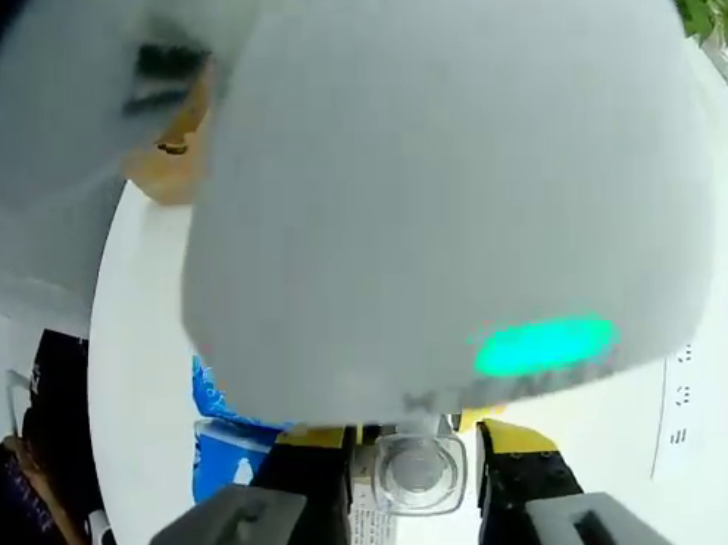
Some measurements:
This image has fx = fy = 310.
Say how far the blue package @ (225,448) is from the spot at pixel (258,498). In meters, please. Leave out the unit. 0.115
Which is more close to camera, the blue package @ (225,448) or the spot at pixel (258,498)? spot at pixel (258,498)
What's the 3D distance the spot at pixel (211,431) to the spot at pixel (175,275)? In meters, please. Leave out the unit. 0.140
